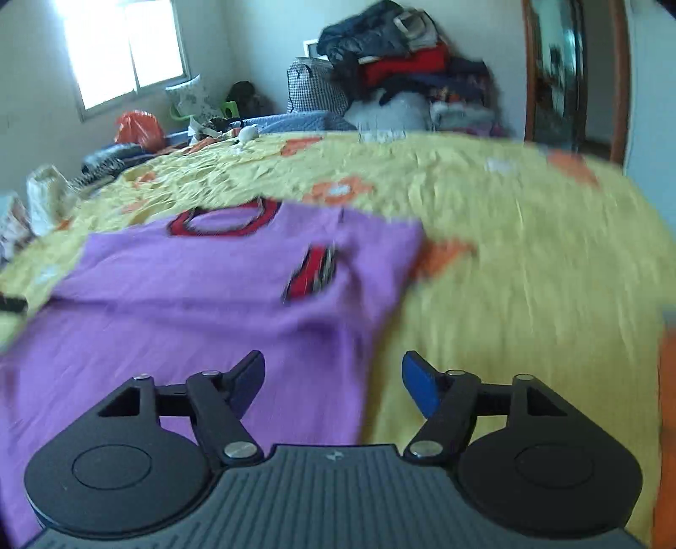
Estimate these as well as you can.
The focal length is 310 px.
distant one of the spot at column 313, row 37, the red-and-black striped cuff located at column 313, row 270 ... the spot at column 313, row 37
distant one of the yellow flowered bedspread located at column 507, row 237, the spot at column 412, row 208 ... the spot at column 412, row 208
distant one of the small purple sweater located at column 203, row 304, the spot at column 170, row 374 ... the small purple sweater located at column 203, row 304
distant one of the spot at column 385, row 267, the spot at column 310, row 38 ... the spot at column 310, row 38
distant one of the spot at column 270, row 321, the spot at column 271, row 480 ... the spot at column 270, row 321
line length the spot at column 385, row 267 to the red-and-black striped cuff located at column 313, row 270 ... 6.3 centimetres
